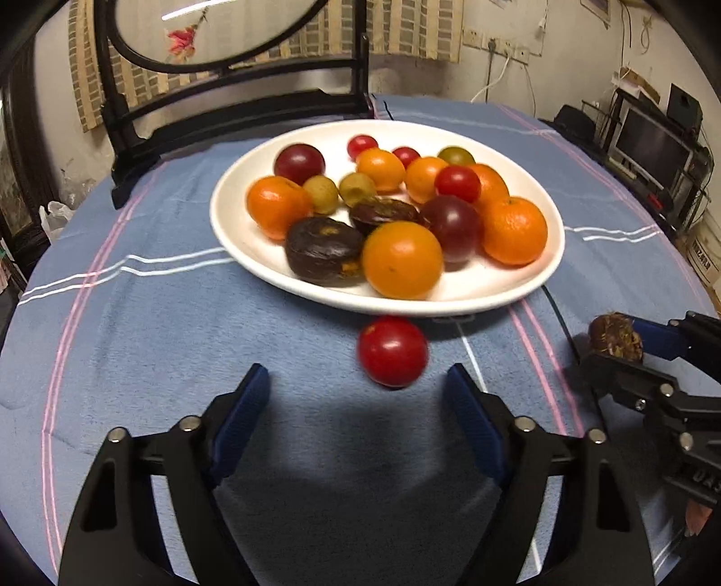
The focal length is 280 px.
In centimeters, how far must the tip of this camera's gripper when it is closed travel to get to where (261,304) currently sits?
6.4

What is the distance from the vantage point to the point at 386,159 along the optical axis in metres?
0.19

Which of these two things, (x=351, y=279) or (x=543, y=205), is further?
(x=543, y=205)

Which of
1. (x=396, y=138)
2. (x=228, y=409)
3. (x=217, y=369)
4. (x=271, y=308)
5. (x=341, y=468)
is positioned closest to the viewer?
(x=228, y=409)

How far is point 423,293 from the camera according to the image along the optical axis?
123 mm

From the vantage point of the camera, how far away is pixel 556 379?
11.9cm

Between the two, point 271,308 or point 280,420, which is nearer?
point 280,420

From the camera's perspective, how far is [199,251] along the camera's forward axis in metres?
0.18

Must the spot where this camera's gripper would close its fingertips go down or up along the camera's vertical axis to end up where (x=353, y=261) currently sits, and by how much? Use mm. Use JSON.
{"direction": "up", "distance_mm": 52}

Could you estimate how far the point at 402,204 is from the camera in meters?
0.16

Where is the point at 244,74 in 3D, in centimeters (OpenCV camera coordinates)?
(-13.9, -27.5, 23.8)

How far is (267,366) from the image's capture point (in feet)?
0.42

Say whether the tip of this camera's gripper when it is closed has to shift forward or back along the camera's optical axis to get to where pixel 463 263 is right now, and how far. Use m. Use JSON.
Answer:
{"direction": "forward", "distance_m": 0.030}

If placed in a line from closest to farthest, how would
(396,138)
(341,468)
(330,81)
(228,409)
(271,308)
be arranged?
(228,409)
(341,468)
(271,308)
(396,138)
(330,81)

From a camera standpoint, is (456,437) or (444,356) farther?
(444,356)

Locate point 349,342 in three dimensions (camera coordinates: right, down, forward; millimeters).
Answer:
(-3, 23, 136)

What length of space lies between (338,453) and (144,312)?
0.490 ft

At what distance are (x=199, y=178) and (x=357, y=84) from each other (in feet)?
0.75

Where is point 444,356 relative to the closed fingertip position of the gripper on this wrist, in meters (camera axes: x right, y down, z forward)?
(0.044, -0.005, 0.001)

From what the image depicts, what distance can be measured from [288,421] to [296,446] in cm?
1.2

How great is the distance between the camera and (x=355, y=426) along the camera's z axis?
11.1 centimetres

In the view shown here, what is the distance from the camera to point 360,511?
87 millimetres

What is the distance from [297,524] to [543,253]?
0.19 metres

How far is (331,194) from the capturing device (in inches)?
7.01

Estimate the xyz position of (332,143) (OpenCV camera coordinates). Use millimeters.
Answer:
(-24, -158, 252)

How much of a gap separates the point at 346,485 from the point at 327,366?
0.06m

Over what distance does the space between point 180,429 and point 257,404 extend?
39 millimetres
